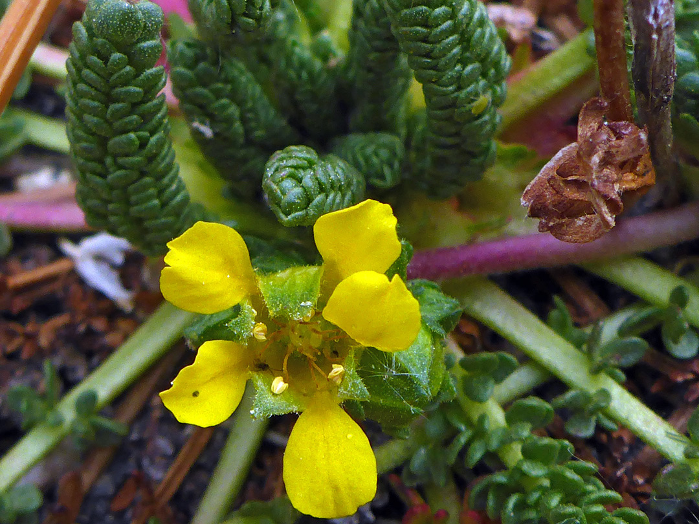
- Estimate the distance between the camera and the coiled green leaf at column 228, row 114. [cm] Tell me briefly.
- It's 4.5 cm away.
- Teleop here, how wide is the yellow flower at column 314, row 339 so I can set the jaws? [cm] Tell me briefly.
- Maybe 1.0 cm.
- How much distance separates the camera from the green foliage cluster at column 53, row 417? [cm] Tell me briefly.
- About 4.8 cm.
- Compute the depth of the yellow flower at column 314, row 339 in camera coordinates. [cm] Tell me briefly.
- It's 3.9 cm away.
